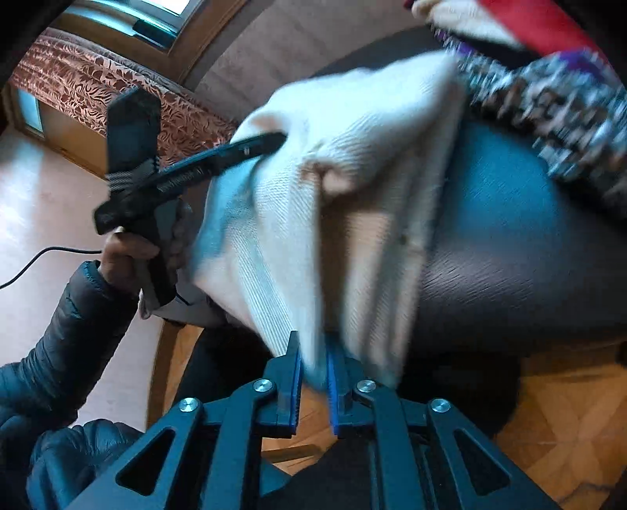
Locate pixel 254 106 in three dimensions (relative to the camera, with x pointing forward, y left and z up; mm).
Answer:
(741, 221, 628)

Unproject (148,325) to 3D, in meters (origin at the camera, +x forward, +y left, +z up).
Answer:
(1.596, 1.328, -0.427)

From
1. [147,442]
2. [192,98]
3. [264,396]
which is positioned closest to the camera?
[147,442]

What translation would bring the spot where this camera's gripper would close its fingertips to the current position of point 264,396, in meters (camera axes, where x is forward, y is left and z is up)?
(-0.058, 0.017, -0.004)

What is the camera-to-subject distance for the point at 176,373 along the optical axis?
1521mm

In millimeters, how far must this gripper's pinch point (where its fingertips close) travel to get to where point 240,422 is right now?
76

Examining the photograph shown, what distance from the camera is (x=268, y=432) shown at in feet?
0.207

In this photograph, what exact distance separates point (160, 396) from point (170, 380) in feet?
0.631

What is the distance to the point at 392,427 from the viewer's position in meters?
0.054

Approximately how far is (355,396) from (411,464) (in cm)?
3.3

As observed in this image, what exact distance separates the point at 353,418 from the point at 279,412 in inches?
0.91

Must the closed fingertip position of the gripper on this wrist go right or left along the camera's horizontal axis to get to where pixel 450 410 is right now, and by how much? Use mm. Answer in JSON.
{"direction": "right", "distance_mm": 42}

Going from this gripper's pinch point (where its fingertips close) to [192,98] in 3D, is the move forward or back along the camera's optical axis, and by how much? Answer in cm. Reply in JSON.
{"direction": "forward", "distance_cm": 48.9}

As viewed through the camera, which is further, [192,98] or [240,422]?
[192,98]

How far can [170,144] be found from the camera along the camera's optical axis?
774 millimetres

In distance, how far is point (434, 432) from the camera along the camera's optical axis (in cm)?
5.1

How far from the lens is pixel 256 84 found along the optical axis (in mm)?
648

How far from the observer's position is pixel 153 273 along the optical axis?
18.7 cm

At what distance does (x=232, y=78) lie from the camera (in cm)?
61.6

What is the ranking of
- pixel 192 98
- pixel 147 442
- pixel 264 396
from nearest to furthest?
pixel 147 442, pixel 264 396, pixel 192 98

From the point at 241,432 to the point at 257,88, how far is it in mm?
943

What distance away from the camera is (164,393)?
1.549m

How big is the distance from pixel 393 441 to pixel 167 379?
2157mm

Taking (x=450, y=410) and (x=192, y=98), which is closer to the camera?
(x=450, y=410)

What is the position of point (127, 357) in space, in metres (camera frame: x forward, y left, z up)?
(1.411, 1.465, -0.676)
